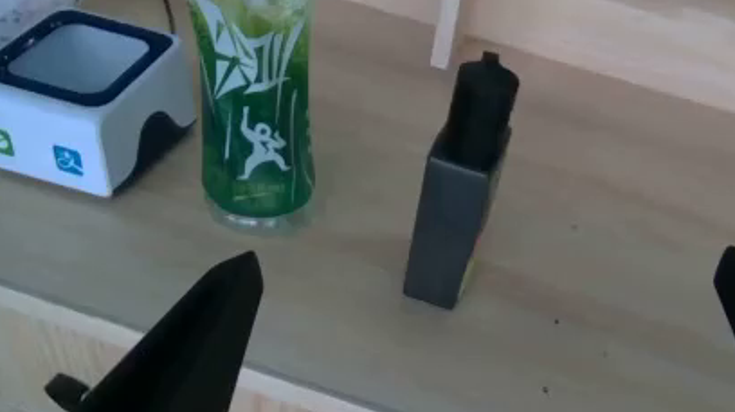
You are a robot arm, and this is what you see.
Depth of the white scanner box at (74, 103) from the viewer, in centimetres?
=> 34.8cm
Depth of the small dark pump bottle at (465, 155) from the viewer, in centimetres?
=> 29.8cm
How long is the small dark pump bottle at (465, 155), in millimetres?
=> 145mm
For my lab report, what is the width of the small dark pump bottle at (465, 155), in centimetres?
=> 3.5cm
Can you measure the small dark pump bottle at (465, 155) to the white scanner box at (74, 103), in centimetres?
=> 23.9cm
